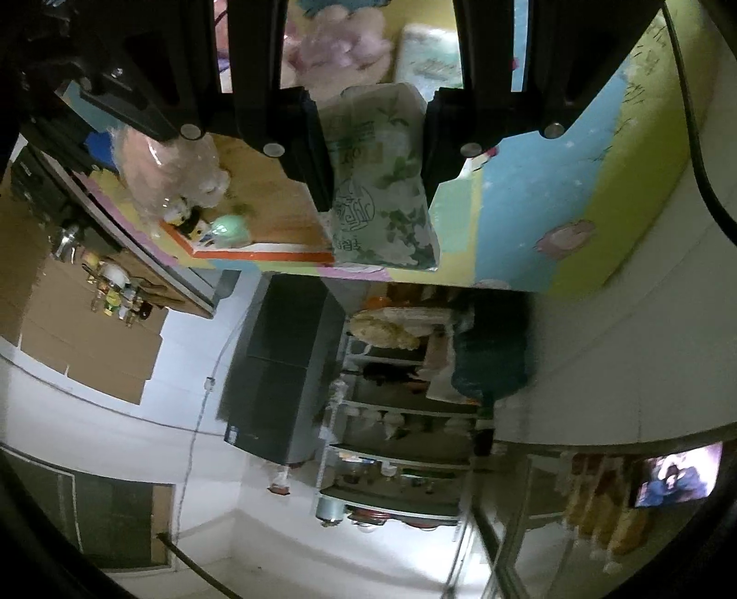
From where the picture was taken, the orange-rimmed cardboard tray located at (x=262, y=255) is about 41.0 cm away.
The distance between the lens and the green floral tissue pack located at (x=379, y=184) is 9.9 cm.
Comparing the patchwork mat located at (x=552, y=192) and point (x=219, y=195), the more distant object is point (x=219, y=195).
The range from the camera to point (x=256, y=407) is 175.3 cm.
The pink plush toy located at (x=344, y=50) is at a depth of 13.7 cm.
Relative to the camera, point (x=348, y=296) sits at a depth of 126.1 cm.
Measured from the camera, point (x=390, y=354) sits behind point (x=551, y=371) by 148.8 cm.
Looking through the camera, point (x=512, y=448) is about 91.2 cm away.
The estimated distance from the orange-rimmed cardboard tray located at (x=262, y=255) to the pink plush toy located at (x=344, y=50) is 33.0 cm.
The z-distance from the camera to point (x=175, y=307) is 120.1 cm.
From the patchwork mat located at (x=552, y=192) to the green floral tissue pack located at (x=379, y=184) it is 24.1 cm.
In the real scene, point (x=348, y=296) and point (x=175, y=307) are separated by 91.6 cm, point to point.
